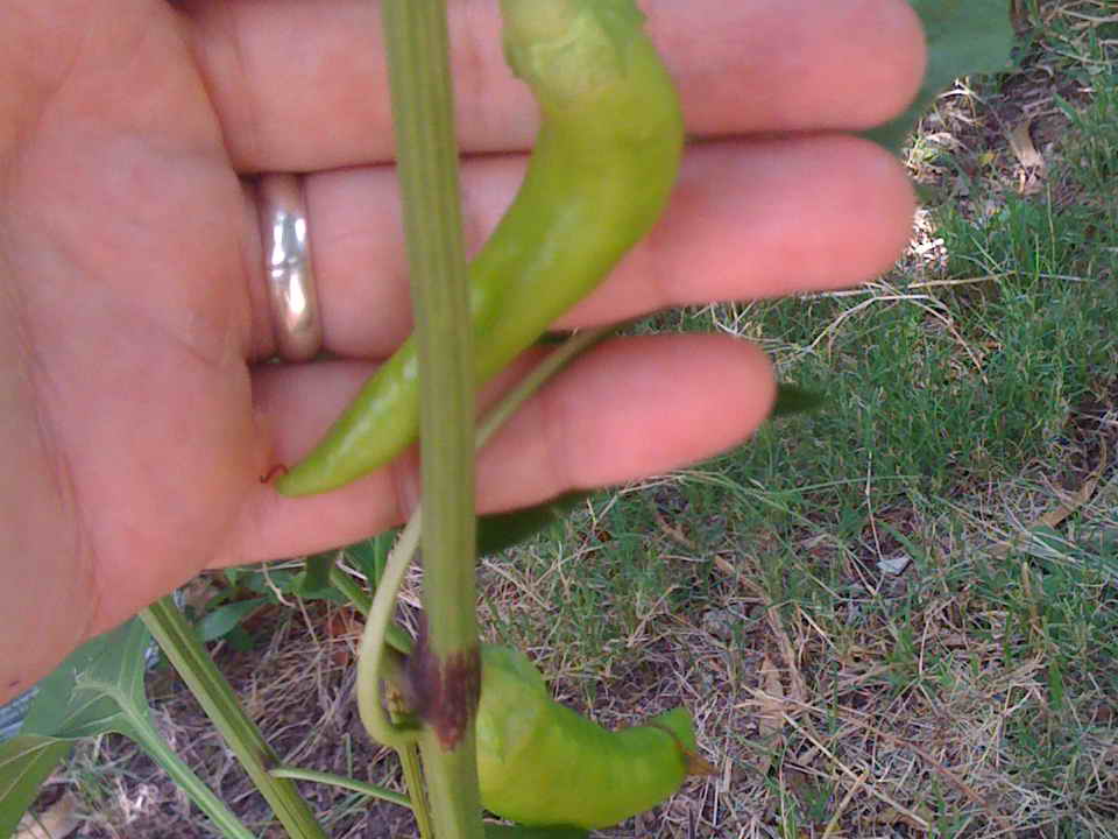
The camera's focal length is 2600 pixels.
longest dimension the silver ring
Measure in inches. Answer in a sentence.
The physical length of the silver ring comes to roughly 0.9 inches.
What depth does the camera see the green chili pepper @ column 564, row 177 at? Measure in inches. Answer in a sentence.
From where the picture was taken, the green chili pepper @ column 564, row 177 is about 9.6 inches away.
